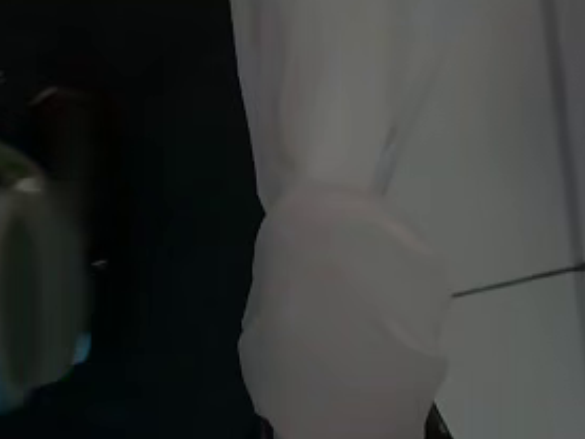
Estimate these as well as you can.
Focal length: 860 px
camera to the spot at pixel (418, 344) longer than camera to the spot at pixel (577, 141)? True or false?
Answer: false
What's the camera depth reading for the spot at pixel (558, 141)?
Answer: 64.0 cm
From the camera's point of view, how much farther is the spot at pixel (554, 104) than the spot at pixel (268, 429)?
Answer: 55.2 cm
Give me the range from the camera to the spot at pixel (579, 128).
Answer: 63.9 cm
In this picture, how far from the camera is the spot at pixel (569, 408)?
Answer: 70.6 cm
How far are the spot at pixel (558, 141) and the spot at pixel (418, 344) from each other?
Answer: 59.4 cm
